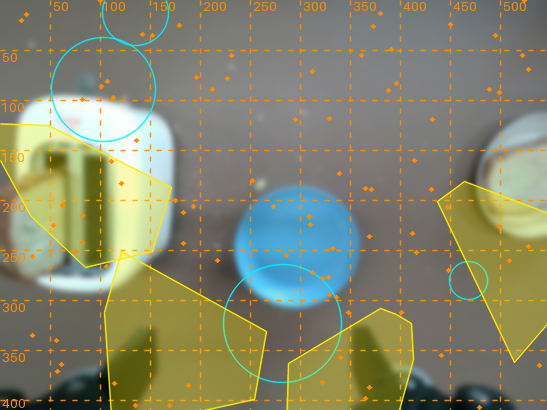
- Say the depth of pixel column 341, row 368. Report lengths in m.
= 0.594
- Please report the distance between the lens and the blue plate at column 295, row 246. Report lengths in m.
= 0.545
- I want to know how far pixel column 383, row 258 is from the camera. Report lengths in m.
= 0.562
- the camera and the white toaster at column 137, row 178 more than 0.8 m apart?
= no
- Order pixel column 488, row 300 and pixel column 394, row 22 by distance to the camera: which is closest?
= pixel column 394, row 22
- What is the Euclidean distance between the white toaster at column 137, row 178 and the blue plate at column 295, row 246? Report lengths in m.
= 0.273
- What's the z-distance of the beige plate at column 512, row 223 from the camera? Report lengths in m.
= 0.548
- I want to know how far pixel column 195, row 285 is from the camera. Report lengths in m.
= 0.553
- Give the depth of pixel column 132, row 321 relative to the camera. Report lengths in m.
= 0.559
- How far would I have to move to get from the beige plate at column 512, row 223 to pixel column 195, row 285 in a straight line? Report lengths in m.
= 0.541
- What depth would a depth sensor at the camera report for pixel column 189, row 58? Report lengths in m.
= 0.491
